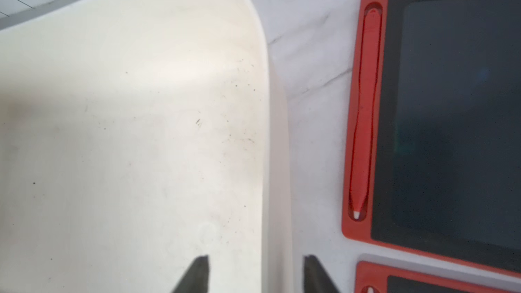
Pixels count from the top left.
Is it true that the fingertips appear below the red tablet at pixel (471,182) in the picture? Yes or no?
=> Yes
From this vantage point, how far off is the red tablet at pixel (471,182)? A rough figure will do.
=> 116 mm
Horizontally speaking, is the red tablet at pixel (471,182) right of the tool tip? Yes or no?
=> Yes
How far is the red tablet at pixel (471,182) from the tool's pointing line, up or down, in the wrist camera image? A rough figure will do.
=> Up by 16 mm
